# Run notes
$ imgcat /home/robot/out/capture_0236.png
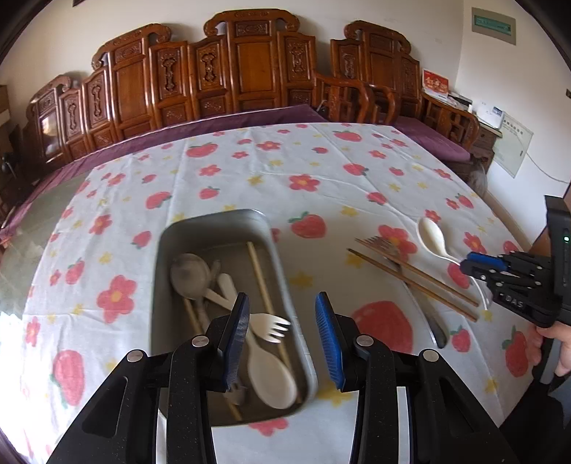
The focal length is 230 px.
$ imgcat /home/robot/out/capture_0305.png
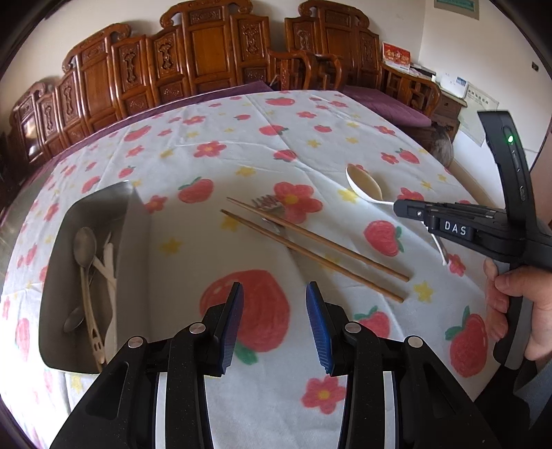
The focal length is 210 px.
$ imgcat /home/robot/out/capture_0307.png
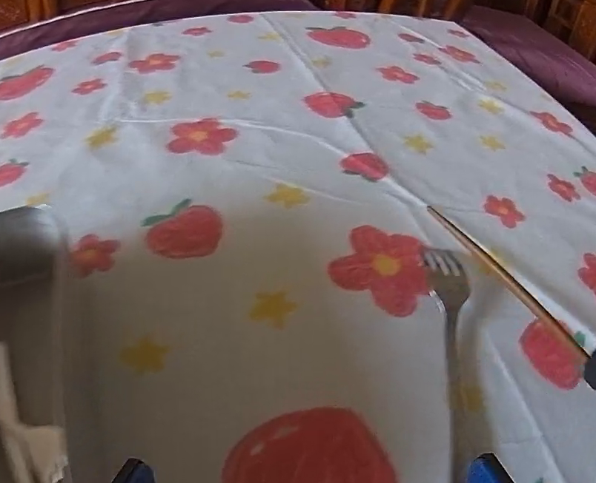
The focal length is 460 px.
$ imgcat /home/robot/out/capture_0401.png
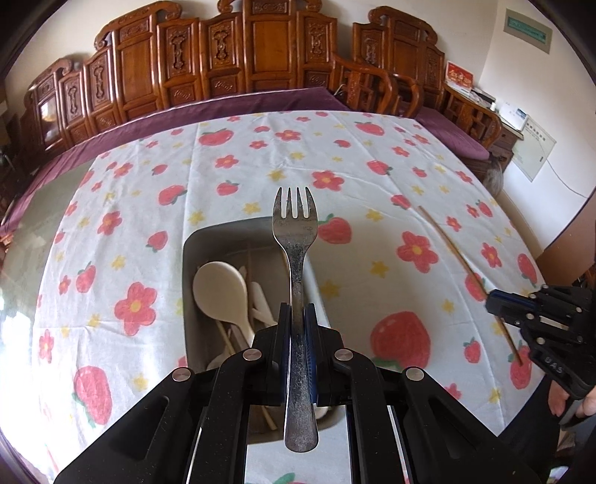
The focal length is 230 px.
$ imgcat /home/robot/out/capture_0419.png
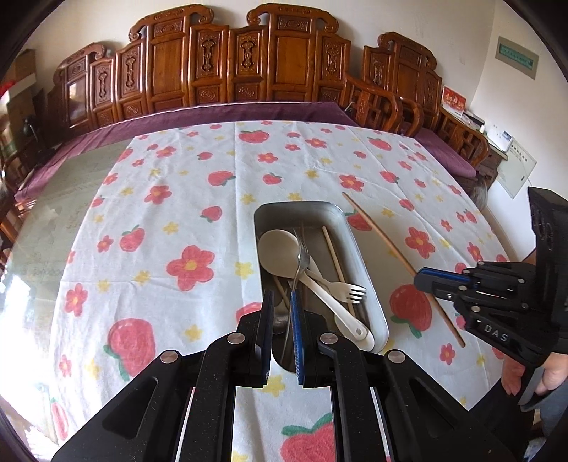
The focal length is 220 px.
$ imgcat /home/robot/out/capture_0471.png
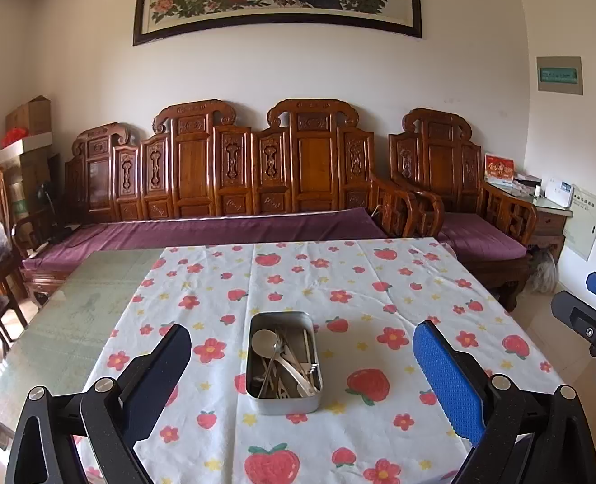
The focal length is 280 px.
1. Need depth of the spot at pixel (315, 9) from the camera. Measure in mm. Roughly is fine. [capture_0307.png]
927
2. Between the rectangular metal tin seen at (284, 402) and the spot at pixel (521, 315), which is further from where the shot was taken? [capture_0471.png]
spot at pixel (521, 315)
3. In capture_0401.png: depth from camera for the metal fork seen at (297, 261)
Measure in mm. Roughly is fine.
129
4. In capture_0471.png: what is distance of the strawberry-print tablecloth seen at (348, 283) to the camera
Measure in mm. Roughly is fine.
738
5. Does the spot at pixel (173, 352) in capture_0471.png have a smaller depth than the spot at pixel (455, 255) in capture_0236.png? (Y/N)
Y
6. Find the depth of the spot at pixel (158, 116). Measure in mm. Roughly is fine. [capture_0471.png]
1398
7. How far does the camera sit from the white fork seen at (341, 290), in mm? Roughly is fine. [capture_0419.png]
262
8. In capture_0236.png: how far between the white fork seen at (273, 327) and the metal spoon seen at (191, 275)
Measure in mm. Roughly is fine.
98
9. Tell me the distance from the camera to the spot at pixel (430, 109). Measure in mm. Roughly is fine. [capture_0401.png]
1066
